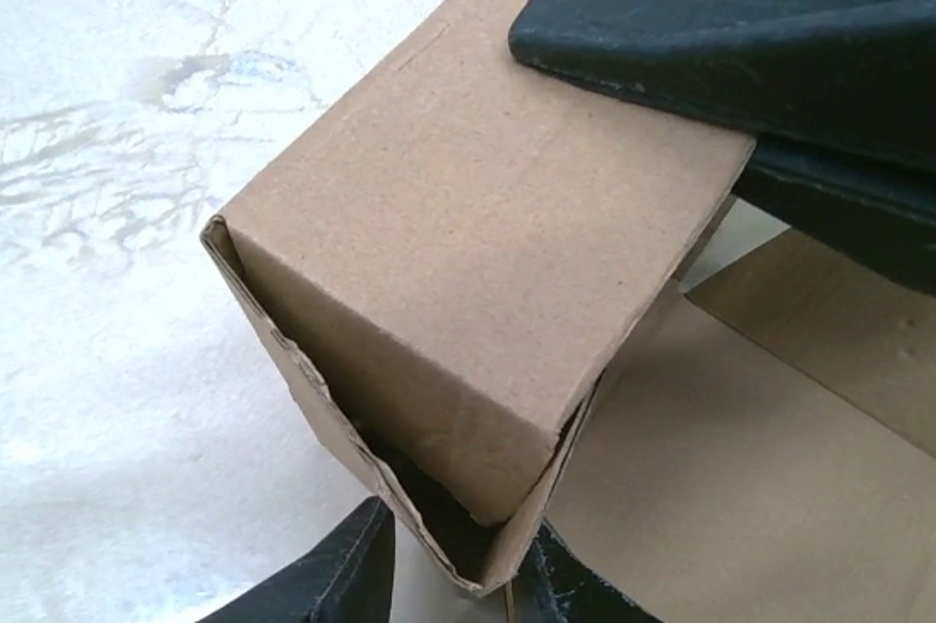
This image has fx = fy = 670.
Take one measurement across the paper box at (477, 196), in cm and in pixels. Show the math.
Physical size ≈ 6.1 cm
Endpoints: (346, 395), (555, 80)
Size in pixels = √((555 − 346)² + (395 − 80)²) = 378 px
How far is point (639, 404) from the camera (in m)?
0.206
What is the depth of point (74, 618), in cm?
16.4
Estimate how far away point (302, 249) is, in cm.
9.5
